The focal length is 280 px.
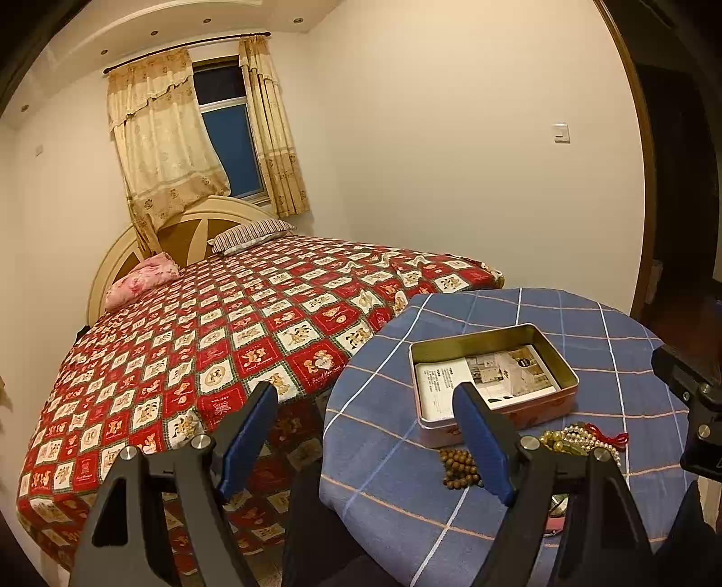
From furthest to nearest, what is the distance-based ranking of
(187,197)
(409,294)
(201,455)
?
1. (187,197)
2. (409,294)
3. (201,455)

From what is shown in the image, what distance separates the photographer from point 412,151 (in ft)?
5.559

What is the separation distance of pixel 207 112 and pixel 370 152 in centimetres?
148.8

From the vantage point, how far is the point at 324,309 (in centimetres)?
62.9

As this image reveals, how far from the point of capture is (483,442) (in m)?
0.078

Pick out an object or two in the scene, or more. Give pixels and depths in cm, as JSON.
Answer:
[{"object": "brown beads", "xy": [458, 465], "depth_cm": 23.1}]

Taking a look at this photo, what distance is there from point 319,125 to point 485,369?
267.0cm

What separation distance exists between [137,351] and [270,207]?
1.819 metres

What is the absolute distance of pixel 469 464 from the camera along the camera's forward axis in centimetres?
22.8

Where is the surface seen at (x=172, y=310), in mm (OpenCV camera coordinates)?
(-810, -1, 973)

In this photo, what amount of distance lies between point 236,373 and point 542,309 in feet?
1.986

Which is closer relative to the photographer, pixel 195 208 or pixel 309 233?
pixel 195 208

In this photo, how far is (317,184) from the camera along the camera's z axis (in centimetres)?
238.1

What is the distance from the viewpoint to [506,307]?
501 millimetres

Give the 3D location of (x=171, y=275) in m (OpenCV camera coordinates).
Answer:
(-1.252, -0.230, 1.483)

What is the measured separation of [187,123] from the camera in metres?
1.491

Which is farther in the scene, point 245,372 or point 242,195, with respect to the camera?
point 242,195

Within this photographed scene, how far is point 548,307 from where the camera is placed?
0.469m
